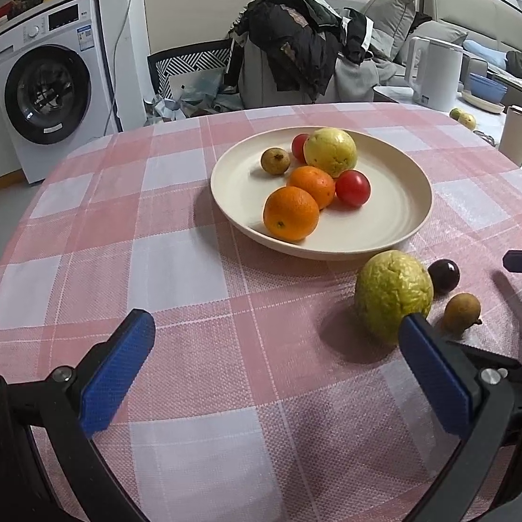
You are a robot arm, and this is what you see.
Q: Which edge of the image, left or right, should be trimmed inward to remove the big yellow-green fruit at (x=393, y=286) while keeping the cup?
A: left
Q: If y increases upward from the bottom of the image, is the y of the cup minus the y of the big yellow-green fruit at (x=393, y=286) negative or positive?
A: positive
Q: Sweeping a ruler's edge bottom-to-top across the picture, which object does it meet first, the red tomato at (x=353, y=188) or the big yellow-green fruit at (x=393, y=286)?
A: the big yellow-green fruit
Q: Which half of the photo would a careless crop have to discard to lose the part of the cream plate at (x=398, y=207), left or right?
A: right
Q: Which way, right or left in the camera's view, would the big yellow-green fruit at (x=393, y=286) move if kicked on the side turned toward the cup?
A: left
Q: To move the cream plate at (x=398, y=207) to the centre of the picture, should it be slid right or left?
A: left
